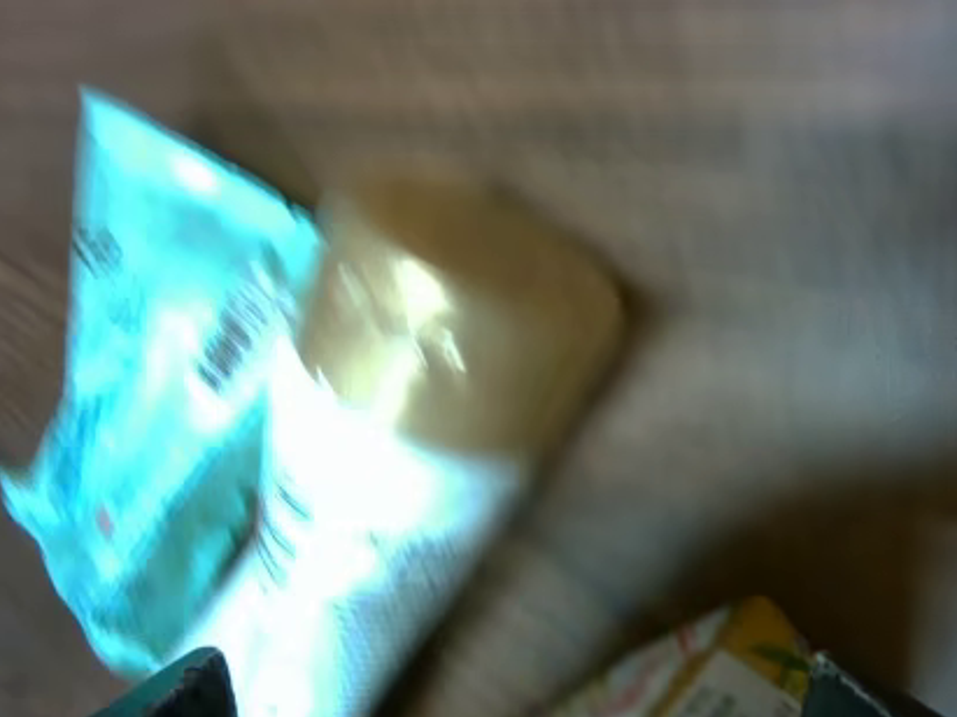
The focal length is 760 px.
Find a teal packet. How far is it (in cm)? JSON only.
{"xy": [129, 499], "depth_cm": 17.5}
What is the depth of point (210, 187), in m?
0.167
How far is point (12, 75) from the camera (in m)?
0.234
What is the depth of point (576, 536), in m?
0.152
